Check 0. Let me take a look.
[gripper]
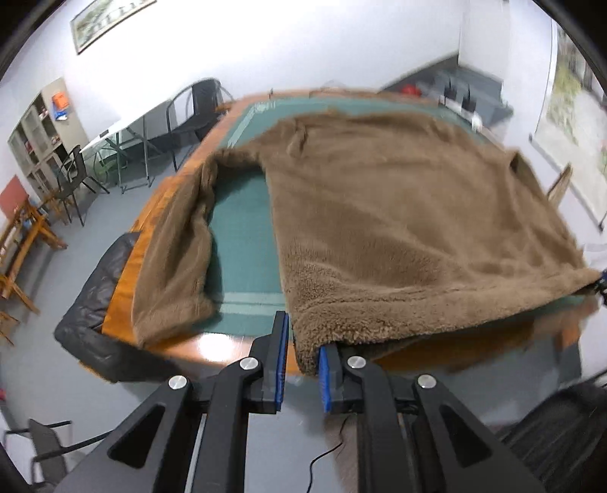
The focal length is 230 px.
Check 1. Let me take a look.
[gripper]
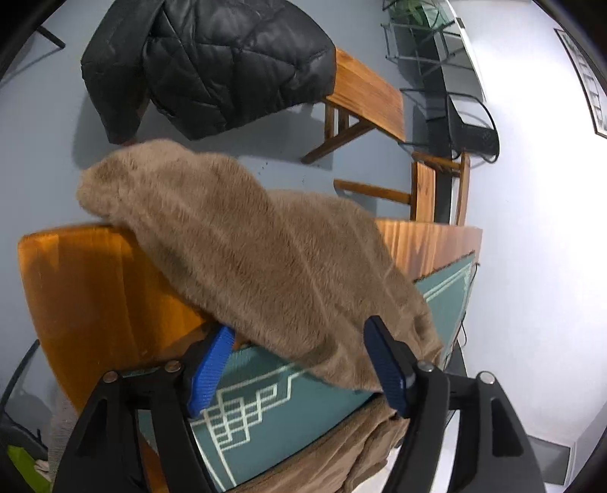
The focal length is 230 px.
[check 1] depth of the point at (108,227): 0.074 m
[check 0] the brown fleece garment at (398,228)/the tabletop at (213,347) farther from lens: the brown fleece garment
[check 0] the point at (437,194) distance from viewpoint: 0.316 m
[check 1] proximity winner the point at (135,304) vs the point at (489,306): the point at (135,304)
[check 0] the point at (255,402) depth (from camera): 0.064 m
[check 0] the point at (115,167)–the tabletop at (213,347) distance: 2.925 m
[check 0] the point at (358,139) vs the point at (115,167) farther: the point at (115,167)
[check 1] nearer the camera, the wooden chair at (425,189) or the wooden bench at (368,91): the wooden bench
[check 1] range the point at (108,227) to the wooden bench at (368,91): 0.750 m
